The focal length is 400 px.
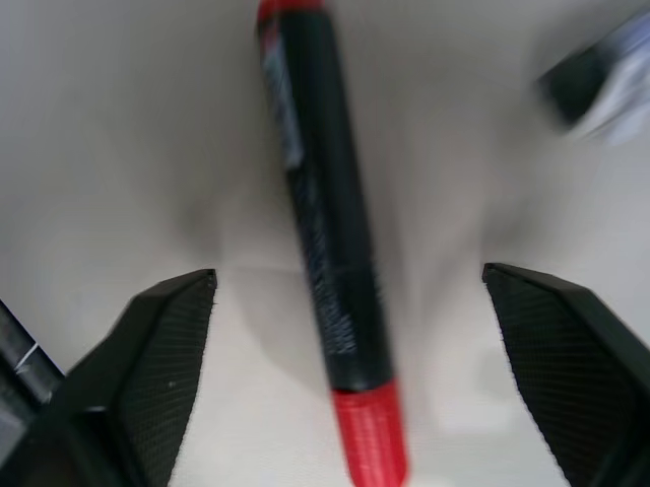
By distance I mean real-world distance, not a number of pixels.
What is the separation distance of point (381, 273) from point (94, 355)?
0.07 metres

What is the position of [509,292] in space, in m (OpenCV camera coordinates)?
(0.041, 0.011, 0.086)

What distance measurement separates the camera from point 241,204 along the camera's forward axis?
9.9 cm

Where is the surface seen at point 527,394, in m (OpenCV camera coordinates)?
(0.043, 0.031, 0.082)

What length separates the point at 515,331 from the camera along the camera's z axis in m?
0.09

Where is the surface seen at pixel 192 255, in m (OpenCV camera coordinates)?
(-0.032, 0.003, 0.103)

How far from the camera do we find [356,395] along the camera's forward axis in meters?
0.09

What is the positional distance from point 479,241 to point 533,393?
0.04 m

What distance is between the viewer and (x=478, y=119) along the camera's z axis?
0.09m

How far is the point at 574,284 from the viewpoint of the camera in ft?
0.24

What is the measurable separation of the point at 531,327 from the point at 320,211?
4.8cm

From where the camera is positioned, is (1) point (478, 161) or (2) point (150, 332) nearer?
(2) point (150, 332)

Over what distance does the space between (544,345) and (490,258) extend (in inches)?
1.17

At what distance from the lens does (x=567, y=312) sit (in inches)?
2.68

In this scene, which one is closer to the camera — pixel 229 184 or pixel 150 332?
pixel 150 332

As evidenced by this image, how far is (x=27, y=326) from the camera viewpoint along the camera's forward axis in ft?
0.37

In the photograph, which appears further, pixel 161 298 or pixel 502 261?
pixel 502 261

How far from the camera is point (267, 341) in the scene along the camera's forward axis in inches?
4.16

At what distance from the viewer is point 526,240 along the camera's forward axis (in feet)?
0.32

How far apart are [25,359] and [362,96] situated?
12.0cm

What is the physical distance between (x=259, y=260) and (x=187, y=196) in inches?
0.94
